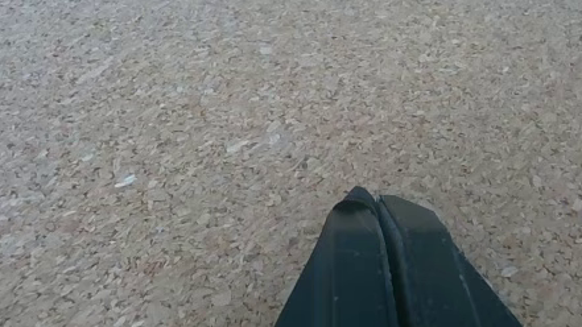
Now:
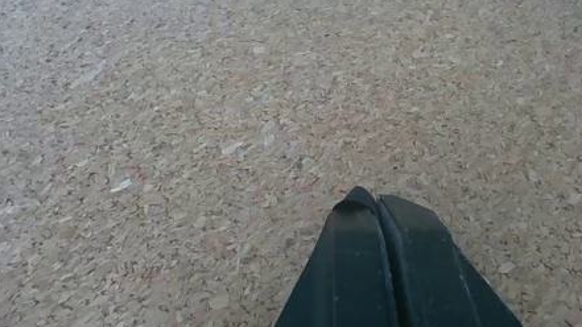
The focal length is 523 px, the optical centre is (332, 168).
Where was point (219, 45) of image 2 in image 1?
[226, 44]
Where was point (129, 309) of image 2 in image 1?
[132, 303]
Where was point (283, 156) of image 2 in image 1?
[288, 155]
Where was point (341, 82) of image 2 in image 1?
[347, 84]
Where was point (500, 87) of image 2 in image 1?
[506, 93]
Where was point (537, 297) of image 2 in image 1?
[540, 301]
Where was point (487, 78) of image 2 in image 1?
[493, 84]
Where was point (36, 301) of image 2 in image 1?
[38, 293]
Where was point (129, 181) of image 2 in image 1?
[134, 176]
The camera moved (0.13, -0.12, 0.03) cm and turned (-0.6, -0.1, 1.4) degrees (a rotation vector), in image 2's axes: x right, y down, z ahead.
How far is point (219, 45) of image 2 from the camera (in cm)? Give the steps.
In image 1: (226, 44)
Lens distortion: small
With the camera's turn undone = (226, 44) rotated by (0.6, 0.1, -1.4) degrees = (224, 41)
Parallax in x = 224 - 219 = 5 px, too small to triangulate
Estimated depth ≈ 14.3 cm
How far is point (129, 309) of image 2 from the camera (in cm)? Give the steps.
In image 1: (132, 303)
Lens distortion: small
With the camera's turn undone = (132, 303) rotated by (0.6, 0.1, -1.4) degrees = (137, 302)
Parallax in x = 137 - 129 = 8 px, too small to triangulate
Estimated depth ≈ 9.5 cm
